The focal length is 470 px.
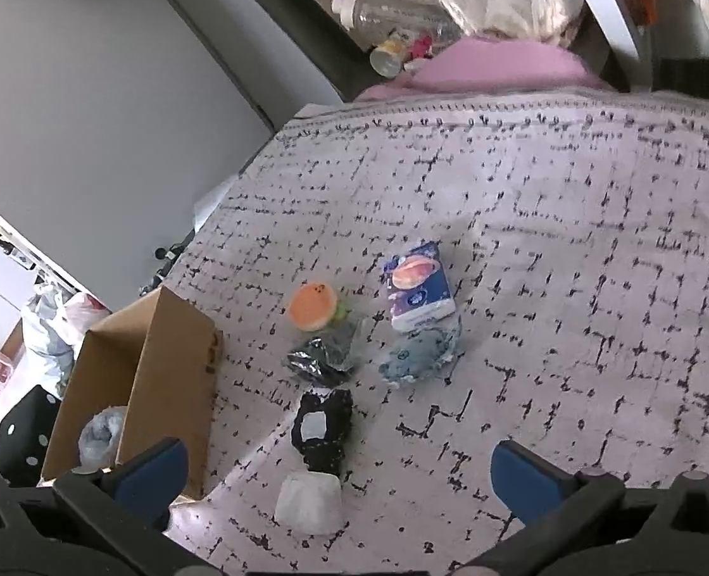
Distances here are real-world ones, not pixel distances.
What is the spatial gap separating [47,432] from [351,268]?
1237 mm

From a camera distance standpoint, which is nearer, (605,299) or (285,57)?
(605,299)

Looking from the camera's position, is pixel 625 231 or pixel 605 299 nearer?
pixel 605 299

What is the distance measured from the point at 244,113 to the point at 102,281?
81.8 cm

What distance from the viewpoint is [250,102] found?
1711 millimetres

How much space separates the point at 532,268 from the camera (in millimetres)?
351

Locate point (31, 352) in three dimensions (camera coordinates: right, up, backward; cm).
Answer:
(-124.9, -22.3, -151.5)

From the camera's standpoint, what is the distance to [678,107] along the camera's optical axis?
0.362 m

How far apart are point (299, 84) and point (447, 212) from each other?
1241 millimetres

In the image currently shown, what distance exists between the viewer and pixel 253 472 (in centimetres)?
36.8

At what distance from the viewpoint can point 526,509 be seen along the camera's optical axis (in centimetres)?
9.8

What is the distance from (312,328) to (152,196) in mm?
1329

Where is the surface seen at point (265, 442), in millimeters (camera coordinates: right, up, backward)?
(-77, -132, -389)

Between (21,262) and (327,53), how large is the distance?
143.7cm

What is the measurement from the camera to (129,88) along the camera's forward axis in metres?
1.363

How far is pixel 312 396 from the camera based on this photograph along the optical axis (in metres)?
0.361

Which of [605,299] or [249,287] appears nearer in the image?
[605,299]

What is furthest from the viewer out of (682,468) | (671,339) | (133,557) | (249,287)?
(249,287)

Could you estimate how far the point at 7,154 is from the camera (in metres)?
1.117

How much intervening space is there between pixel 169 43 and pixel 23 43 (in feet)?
1.735

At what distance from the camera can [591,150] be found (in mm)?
389

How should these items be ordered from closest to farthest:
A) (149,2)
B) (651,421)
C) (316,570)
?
(651,421) → (316,570) → (149,2)

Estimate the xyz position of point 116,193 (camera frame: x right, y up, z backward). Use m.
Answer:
(-0.786, 0.330, -1.418)
